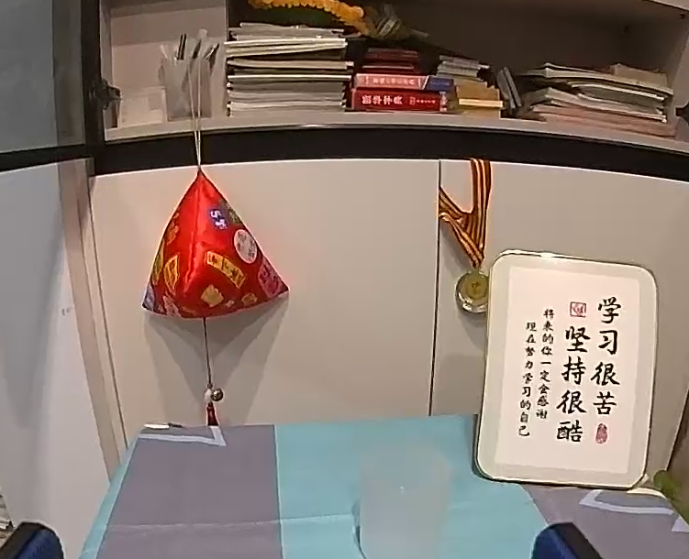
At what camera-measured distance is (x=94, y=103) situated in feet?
2.48

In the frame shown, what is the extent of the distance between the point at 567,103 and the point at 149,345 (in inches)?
32.66

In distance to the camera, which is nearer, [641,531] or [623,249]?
[641,531]

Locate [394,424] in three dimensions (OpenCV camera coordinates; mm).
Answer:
(63, 175, 667)

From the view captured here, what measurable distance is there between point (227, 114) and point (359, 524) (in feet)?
2.11

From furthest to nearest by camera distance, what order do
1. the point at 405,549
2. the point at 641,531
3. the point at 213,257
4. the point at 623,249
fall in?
the point at 623,249
the point at 213,257
the point at 641,531
the point at 405,549

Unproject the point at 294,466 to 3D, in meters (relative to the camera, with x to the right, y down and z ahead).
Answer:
(-0.053, 0.200, 0.577)

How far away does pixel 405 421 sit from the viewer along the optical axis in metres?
0.68

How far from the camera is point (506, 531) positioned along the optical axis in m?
0.47

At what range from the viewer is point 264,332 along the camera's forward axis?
33.56 inches

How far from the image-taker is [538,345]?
1.851ft

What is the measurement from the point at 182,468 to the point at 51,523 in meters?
0.50

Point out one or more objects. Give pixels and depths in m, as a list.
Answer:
- frosted cup (399, 512): 0.398 m

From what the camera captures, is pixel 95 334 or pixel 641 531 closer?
pixel 641 531

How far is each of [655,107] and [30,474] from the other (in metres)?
1.32

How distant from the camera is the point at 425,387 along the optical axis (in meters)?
0.90

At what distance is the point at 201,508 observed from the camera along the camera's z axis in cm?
49.8

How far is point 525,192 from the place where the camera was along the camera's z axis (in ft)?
2.73
